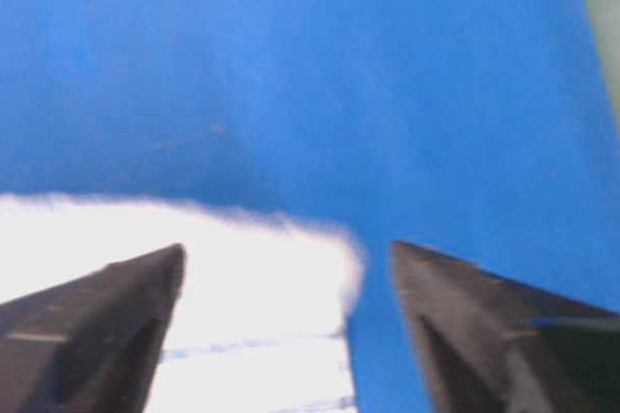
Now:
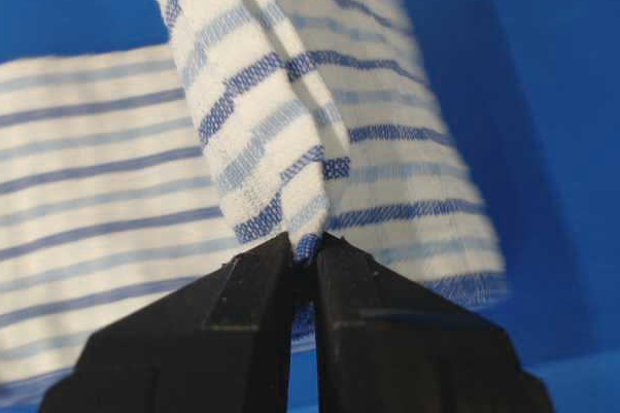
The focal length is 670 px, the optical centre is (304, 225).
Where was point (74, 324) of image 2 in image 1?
out of view
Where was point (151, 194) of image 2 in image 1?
out of view
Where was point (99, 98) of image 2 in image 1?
out of view
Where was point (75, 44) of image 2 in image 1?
out of view
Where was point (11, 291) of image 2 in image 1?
out of view
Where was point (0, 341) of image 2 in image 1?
out of view
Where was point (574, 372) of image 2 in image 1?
out of view
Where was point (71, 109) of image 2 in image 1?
out of view
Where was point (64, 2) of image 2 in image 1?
out of view
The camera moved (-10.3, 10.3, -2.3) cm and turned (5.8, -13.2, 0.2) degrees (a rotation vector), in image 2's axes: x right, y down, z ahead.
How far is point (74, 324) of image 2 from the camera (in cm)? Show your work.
Same point in image 1: out of view, so can't triangulate
Depth: about 24.7 cm
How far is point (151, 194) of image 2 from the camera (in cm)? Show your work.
Same point in image 1: out of view, so can't triangulate
Depth: about 25.8 cm
